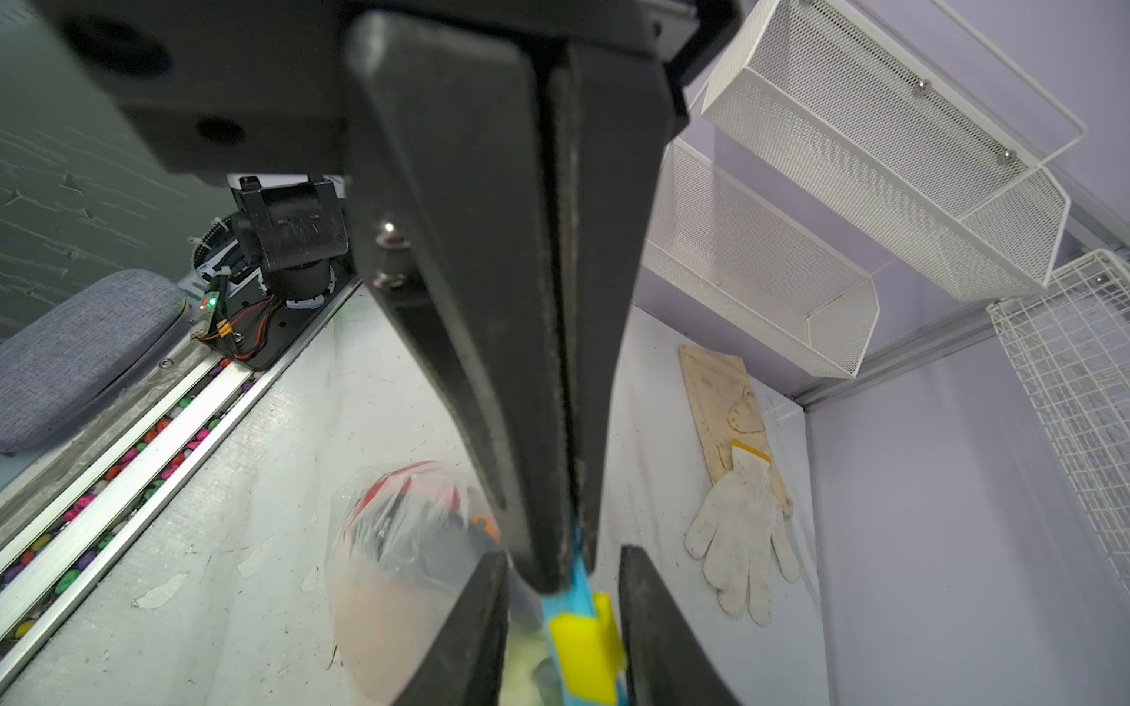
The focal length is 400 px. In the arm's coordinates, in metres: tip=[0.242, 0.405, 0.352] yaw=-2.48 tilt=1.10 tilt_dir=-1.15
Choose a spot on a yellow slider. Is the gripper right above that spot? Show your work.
Yellow slider: pixel (584, 648)
Where the gripper would land: (393, 603)
Offset right in the picture ≈ -0.005 m, after correcting for the viewing angle (in raw pixels, the point is right of the landing spot)
Offset up in the picture ≈ -0.014 m
Picture right, in the arm's axes = (cos(yaw), sin(yaw)) = (cos(-2.48), sin(-2.48)) = (-0.789, -0.614)
Picture up, in the arm's axes = (-sin(yaw), cos(yaw)) = (0.614, -0.789)
Move = offset right · picture right + offset up · picture up = -0.005 · (-0.789, -0.614) + (-0.014) · (0.614, -0.789) = (-0.005, 0.014) m
New position = tip + move = (0.242, 0.405) + (-0.005, 0.014) = (0.237, 0.419) m
Distance to move = √((-0.005)² + 0.014²) = 0.015 m
Lined up (within 0.02 m)? 0.015 < 0.02, so yes
